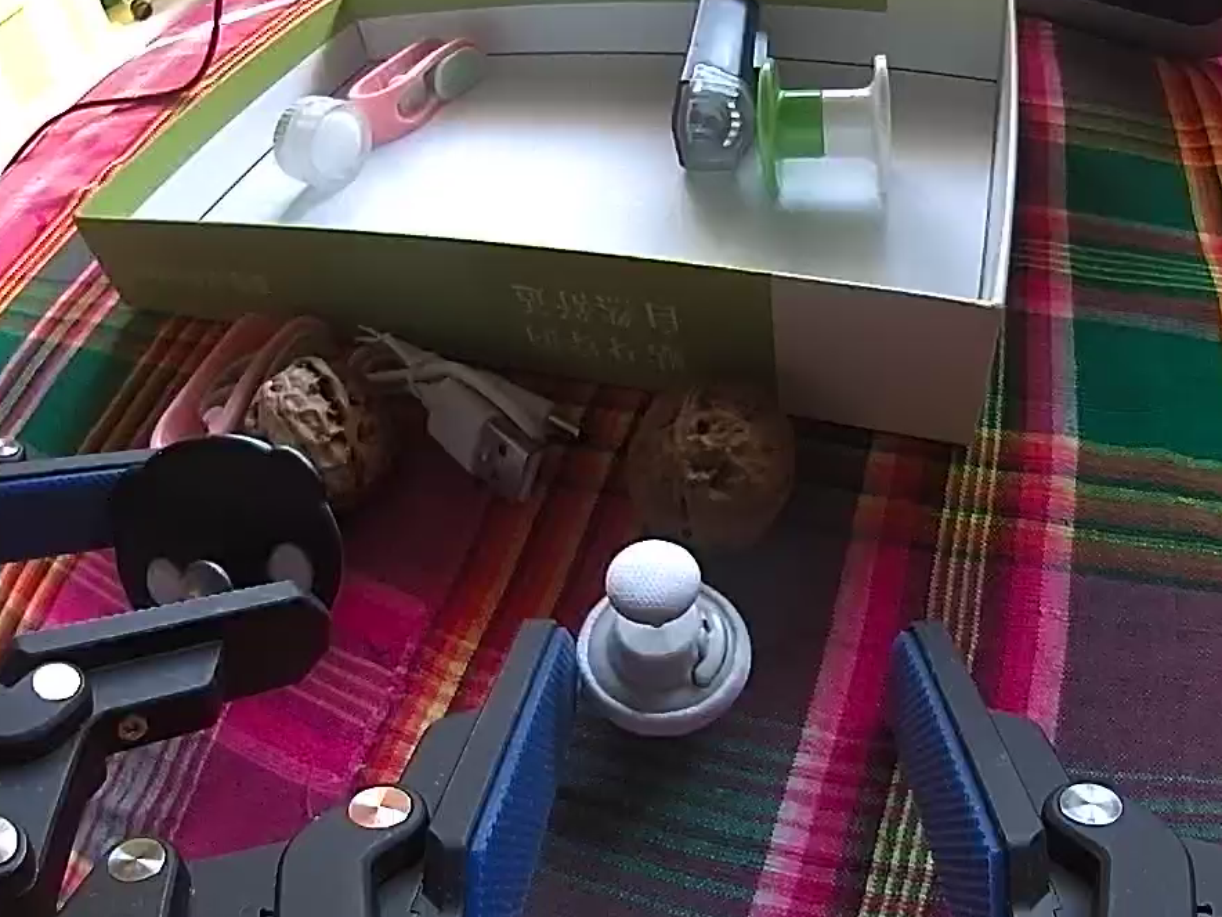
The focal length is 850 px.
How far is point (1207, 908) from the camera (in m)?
0.062
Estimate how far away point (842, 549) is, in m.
0.144
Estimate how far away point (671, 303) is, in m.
0.145
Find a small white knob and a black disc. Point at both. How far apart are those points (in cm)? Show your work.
Small white knob: pixel (650, 577), depth ≈ 10.8 cm
Black disc: pixel (205, 515), depth ≈ 12.8 cm
Gap across the image ≈ 8.1 cm
Depth gap = 12.8 − 10.8 = 2.0 cm
Total distance = √(gap across the image² + depth gap²) = √(8.1² + 2.0²) = 8.3 cm
